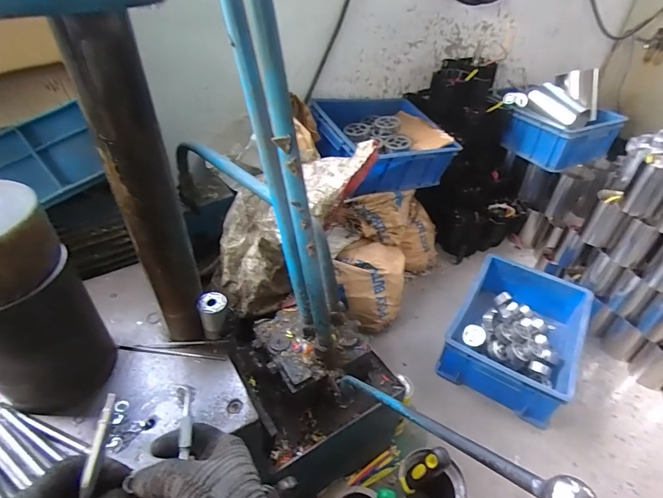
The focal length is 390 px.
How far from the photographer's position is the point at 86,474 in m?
0.319

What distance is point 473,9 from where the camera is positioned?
1313 mm

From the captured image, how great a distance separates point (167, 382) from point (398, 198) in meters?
0.824

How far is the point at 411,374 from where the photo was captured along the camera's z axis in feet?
3.438

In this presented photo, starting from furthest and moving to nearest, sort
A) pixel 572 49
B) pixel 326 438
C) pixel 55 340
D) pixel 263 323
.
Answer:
pixel 572 49 → pixel 263 323 → pixel 326 438 → pixel 55 340

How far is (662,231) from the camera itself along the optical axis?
93.6 cm

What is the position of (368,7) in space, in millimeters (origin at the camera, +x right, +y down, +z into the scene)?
(105, -684, 1114)

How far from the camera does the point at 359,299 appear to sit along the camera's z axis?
1.070 metres

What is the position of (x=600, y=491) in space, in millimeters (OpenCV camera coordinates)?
(559, 503, 813)

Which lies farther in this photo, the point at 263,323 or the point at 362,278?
the point at 362,278

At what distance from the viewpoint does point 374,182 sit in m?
1.069

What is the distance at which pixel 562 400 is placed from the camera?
2.820 feet

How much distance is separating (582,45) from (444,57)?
0.904 m

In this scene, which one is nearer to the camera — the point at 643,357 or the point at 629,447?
the point at 629,447

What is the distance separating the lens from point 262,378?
2.363 feet

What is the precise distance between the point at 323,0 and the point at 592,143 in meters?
0.961

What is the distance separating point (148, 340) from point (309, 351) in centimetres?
25.4

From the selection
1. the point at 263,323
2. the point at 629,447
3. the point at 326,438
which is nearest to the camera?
the point at 326,438

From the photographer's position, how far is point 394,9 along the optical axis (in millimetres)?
1165

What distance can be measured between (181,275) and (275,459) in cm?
33.8

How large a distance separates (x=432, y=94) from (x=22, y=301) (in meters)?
1.251

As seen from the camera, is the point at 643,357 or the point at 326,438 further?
the point at 643,357

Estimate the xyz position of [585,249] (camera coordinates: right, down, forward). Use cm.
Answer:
(76.0, 0.3, 117.0)
